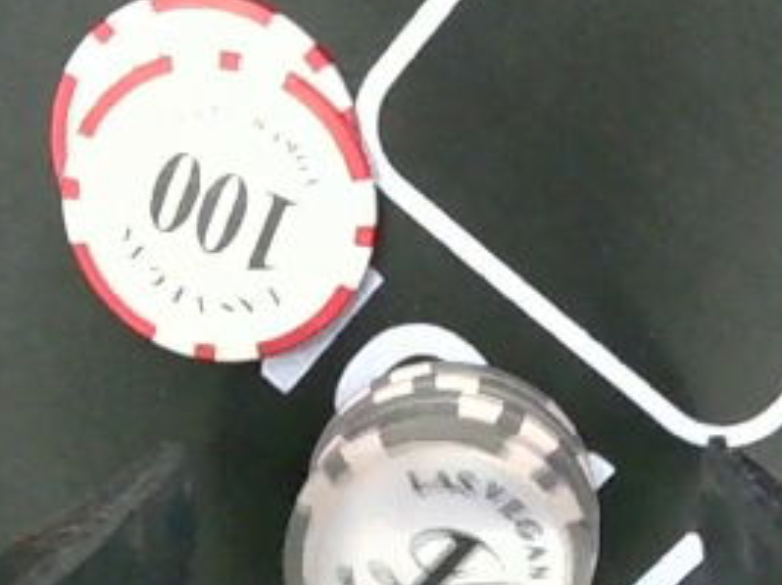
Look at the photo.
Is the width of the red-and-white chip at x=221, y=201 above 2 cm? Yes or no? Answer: Yes
